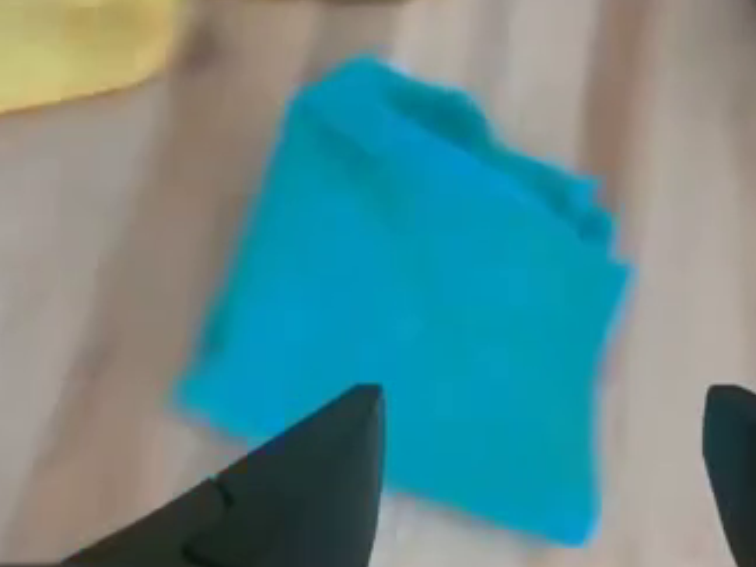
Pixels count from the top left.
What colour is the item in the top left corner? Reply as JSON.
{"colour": "yellow"}

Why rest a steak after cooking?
Resting lets the juices settle, so less runs out when you cut it.

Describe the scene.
A folded teal-blue cloth lies on a wooden surface with light and darker brown stripes. Part of a yellow item shows in the top left corner, and two dark gripper fingers reach in from the bottom and right edges. The picture is rather blurry.

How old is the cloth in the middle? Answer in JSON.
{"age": null, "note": "can't tell from the photo"}

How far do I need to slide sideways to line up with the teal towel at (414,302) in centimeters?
3.3 cm to the left

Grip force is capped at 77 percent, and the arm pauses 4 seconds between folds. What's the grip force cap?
77 percent

